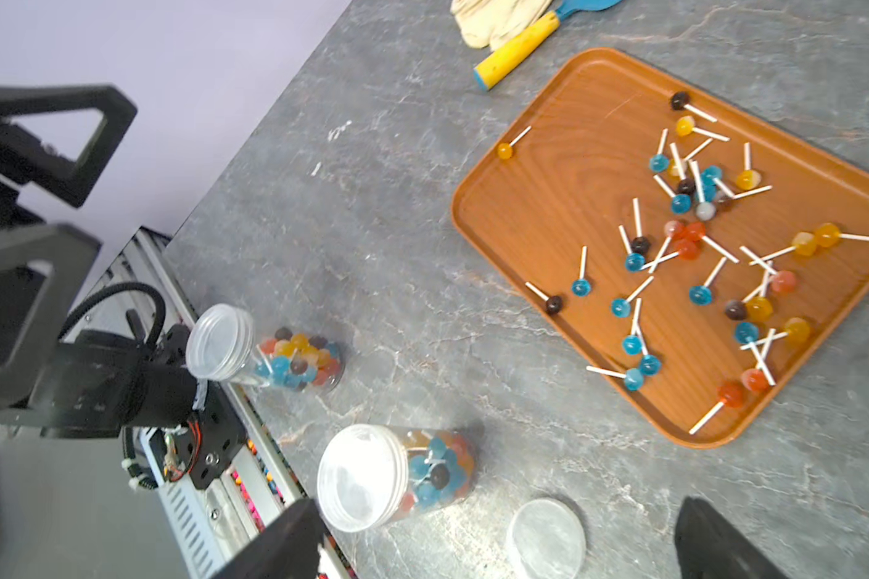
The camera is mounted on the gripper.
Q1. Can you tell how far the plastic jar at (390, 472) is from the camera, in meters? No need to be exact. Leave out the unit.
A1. 0.24

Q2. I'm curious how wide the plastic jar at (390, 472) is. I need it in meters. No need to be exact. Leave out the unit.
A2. 0.06

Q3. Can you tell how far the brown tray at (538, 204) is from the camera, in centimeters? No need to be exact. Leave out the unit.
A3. 39

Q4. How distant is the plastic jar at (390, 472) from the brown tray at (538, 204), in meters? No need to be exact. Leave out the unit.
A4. 0.25

